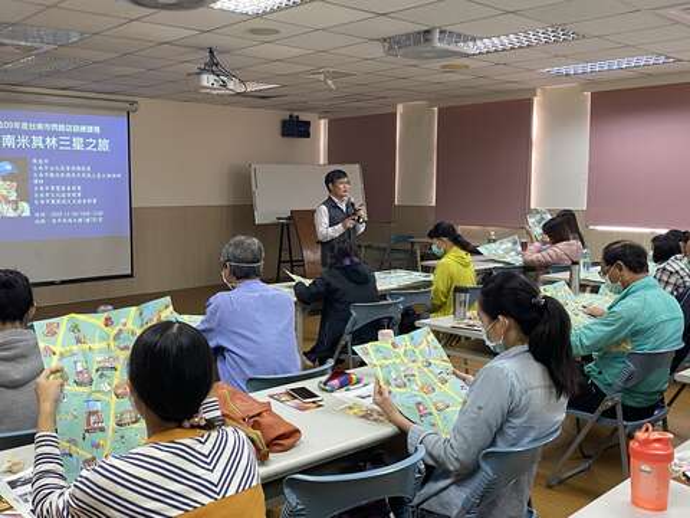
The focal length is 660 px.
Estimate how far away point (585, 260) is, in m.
5.934
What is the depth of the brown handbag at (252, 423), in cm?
187.9
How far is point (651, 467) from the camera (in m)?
1.566
